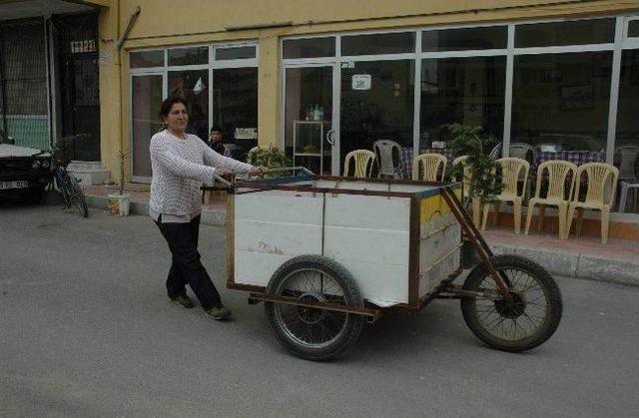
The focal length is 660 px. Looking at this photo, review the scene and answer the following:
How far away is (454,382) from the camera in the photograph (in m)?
4.11

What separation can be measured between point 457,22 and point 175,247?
5.92 m

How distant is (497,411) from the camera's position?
12.2 ft

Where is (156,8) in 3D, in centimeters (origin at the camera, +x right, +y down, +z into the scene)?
(-308, -378, 1241)

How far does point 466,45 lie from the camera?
30.9 feet

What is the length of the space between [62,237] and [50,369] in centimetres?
496

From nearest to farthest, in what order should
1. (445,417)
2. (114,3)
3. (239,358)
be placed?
(445,417) < (239,358) < (114,3)

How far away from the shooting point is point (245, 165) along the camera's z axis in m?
5.40

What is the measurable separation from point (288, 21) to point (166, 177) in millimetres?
6347

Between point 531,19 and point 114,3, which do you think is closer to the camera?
point 531,19

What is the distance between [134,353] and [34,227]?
19.2ft

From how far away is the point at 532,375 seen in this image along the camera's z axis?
4234 mm

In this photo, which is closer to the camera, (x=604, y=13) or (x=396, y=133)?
(x=604, y=13)

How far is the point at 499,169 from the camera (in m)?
7.80

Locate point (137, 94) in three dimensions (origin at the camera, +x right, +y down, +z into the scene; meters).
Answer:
(-3.73, -2.35, 13.47)

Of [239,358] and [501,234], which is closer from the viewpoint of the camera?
[239,358]

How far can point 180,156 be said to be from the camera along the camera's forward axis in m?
5.09

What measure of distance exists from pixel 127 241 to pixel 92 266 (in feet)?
4.76

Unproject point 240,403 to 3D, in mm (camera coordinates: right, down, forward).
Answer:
(-452, 1109, 3752)

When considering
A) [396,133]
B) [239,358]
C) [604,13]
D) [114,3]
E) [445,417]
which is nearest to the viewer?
[445,417]

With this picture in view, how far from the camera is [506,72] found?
9.11 metres

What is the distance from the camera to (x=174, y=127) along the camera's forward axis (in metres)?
5.18

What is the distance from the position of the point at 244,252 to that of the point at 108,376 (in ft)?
3.96
